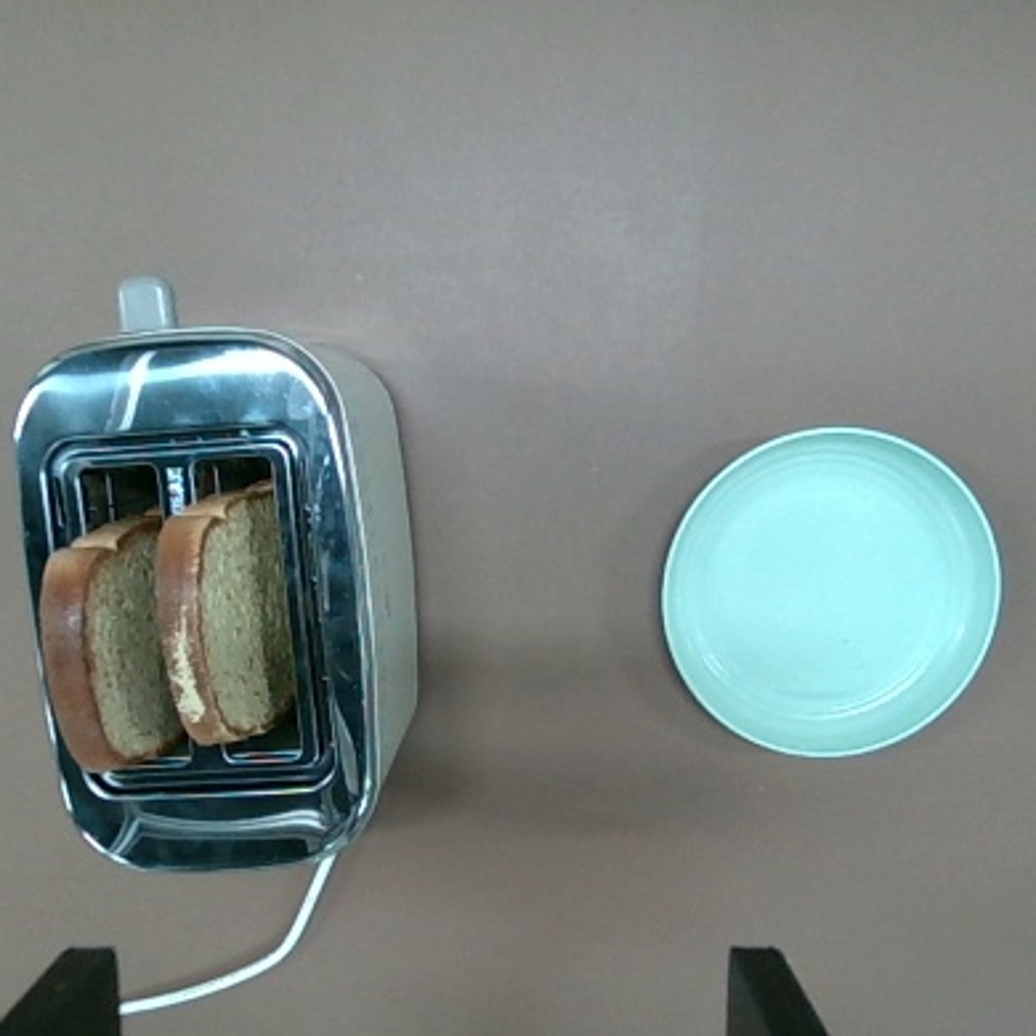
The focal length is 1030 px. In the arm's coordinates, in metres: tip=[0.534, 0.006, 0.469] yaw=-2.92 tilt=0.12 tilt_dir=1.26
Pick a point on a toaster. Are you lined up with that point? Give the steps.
Toaster: pixel (378, 567)
Where the gripper would land: (520, 531)
Offset right in the picture: about -0.065 m
Offset up in the picture: about 0.002 m
Picture right, in the arm's axes = (cos(yaw), sin(yaw)) = (cos(-2.92), sin(-2.92)) = (-0.976, -0.220)
Picture up, in the arm's axes = (-sin(yaw), cos(yaw)) = (0.220, -0.976)
Move = offset right * picture right + offset up * picture up = -0.065 * (-0.976, -0.220) + 0.002 * (0.220, -0.976) = (0.064, 0.012) m
New position = tip + move = (0.534, 0.006) + (0.064, 0.012) = (0.598, 0.018) m
Length of the move = sqrt(0.064^2 + 0.012^2) = 0.065 m
Lined up (within 0.02 m)? 0.065 >= 0.02, so no
